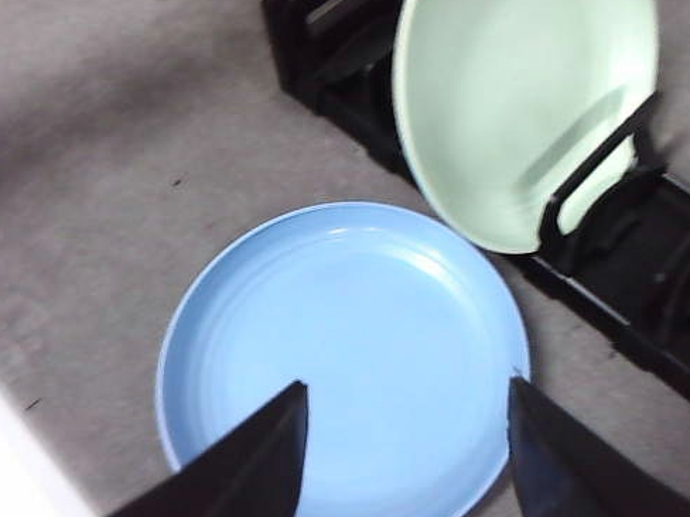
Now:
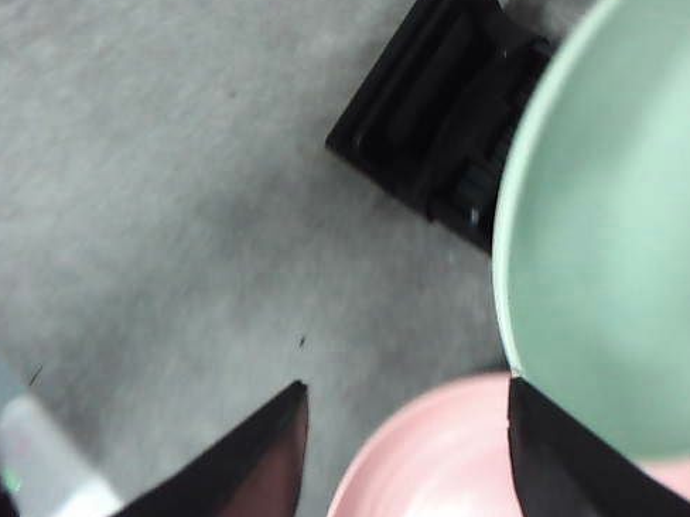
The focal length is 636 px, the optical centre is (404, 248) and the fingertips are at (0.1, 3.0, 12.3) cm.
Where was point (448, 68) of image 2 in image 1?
[360, 1]
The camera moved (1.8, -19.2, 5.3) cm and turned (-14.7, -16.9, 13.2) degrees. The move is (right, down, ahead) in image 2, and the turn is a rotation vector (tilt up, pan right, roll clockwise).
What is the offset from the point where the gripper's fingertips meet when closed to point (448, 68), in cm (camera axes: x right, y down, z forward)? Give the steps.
Match in image 1: (360, 1)
Lens distortion: small
With the camera's turn undone = (360, 1) rotated by (14.7, 16.9, -13.2) degrees = (471, -219)
Shift in y = -219 − 68 = -287 px
Pixels from centre = -219 − 248 = -467 px
Depth = (focal length × move down − pixels from centre × move ahead) ÷ shift = (636 × (-19.2) − (-467) × 5.3) ÷ (-287) = (-12211.2 − (-2475.1)) ÷ (-287) = -9736.1 ÷ (-287) = 33.9 cm
Right of the camera = (x − centre x) × depth ÷ focal length = (448 − 404) × 33.9 ÷ 636 = 2.3 cm
Down from the camera = (y − centre y) × depth ÷ focal length = (68 − 248) × 33.9 ÷ 636 = -9.6 cm
From the fingertips = (right, down, depth) − fingertips = (2.3, -9.6, 33.9) − (0.1, 3.0, 12.3) = (2.2, -12.6, 21.6) cm
Is that point where the fingertips would close? no
